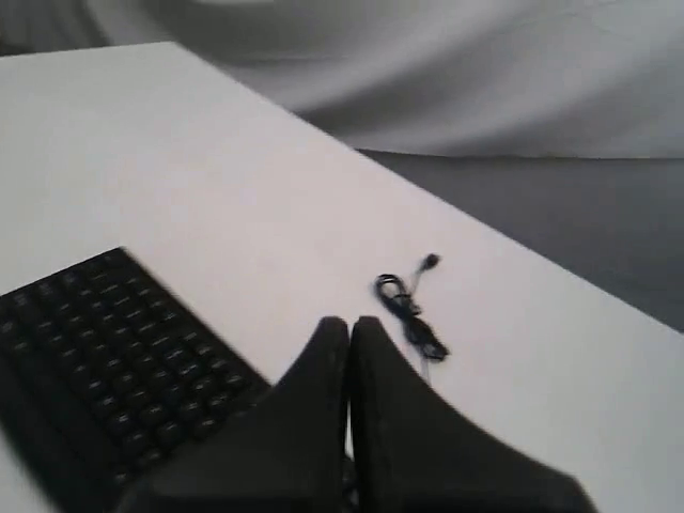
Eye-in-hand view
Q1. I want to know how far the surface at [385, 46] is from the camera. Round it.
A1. 90cm

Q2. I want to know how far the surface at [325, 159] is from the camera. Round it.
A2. 77cm

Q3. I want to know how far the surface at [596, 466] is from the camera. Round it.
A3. 42cm

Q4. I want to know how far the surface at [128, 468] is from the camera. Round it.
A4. 34cm

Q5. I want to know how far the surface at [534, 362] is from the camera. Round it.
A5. 50cm

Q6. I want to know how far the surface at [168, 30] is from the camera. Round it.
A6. 108cm

